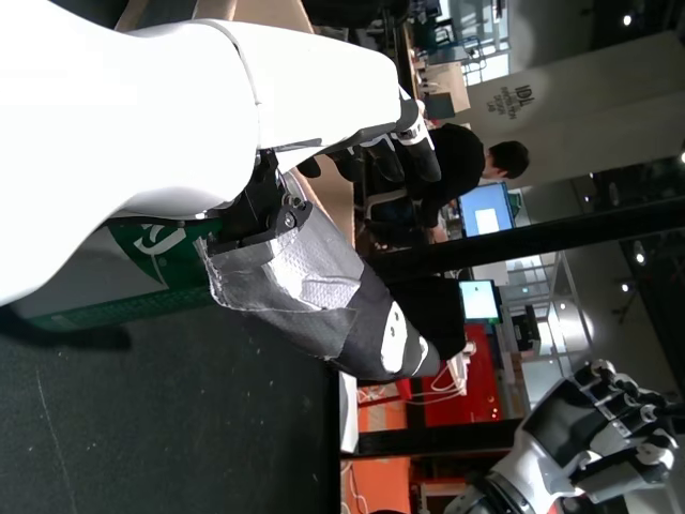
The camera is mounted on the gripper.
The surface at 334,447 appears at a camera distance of 0.482 m.
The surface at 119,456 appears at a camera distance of 0.218 m.
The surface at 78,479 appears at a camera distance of 0.195 m.
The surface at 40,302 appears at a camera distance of 0.177 m.
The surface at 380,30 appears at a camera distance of 3.202 m.
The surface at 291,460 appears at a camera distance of 0.395 m.
